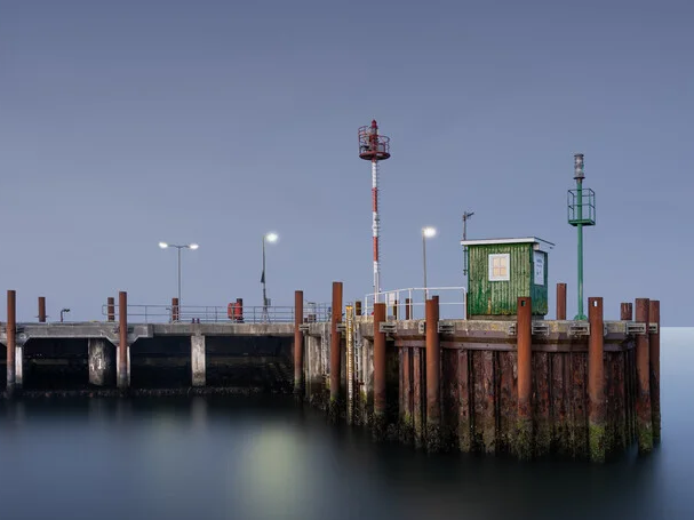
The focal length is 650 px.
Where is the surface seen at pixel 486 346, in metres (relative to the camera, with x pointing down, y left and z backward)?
(2.95, -4.70, -21.76)

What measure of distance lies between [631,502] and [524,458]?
3.40 meters

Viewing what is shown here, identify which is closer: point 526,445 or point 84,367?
point 526,445

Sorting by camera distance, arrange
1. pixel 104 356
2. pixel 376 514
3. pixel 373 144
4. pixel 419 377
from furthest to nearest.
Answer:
pixel 104 356 > pixel 373 144 > pixel 419 377 > pixel 376 514

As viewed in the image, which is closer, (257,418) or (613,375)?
(613,375)

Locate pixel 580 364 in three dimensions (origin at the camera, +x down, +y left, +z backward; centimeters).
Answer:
(345, -767, -2130)

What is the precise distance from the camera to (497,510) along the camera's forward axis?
19106 mm

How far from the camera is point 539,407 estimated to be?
70.0 feet

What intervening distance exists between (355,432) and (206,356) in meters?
19.2

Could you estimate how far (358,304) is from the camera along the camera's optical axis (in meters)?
30.8

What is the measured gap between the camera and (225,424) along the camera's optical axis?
33698mm

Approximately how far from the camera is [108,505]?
20573 mm

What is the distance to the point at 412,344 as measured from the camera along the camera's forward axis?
23650mm

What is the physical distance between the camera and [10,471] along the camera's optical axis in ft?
81.0

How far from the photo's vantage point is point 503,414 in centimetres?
2174

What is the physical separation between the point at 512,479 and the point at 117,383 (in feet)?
91.3

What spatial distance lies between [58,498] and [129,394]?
19335 mm

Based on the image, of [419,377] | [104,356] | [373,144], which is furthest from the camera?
[104,356]

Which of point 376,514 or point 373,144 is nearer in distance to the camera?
point 376,514

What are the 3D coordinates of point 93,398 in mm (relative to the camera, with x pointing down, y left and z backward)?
(8718, 15916, -40023)

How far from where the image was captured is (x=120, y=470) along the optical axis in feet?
81.7

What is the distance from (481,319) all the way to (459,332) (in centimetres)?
324

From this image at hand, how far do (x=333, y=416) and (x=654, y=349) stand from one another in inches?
615
